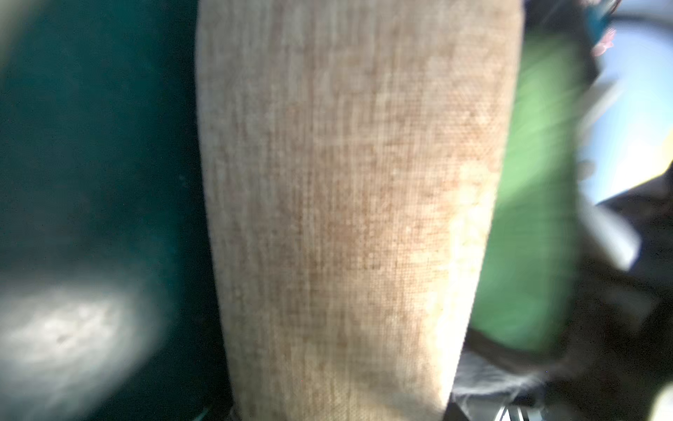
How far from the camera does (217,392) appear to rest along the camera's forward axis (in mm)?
77

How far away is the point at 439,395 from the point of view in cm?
6.7

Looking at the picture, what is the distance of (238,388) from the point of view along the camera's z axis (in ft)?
0.22

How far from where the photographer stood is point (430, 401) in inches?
2.62
